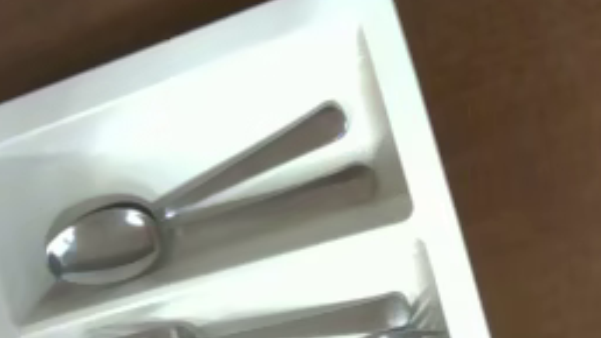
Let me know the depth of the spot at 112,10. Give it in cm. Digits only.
47.0

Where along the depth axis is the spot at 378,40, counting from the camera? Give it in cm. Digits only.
33.4

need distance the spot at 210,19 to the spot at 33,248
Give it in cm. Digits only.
16.2

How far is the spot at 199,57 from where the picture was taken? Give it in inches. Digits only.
15.1

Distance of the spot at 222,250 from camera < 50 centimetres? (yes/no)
Yes

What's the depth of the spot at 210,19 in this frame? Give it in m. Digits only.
0.440

